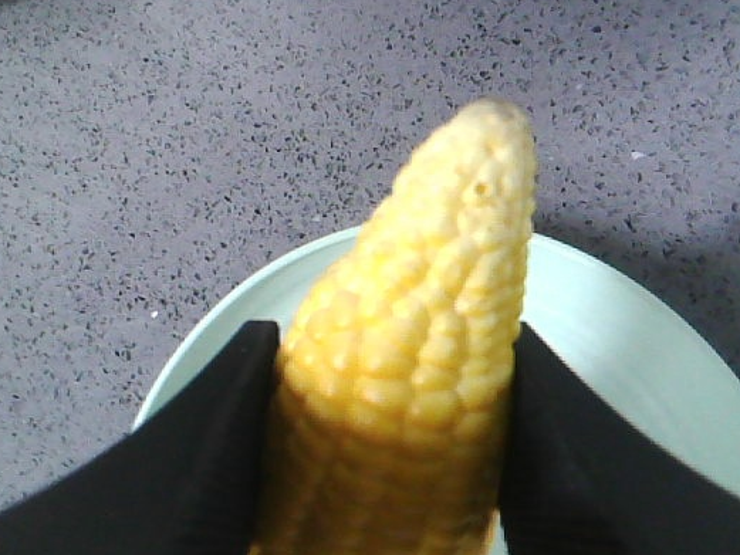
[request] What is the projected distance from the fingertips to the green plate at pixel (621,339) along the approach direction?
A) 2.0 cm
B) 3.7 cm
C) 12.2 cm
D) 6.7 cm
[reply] D
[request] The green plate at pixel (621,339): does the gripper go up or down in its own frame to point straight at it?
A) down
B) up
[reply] A
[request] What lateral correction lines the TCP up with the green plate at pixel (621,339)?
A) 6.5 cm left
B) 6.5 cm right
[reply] B
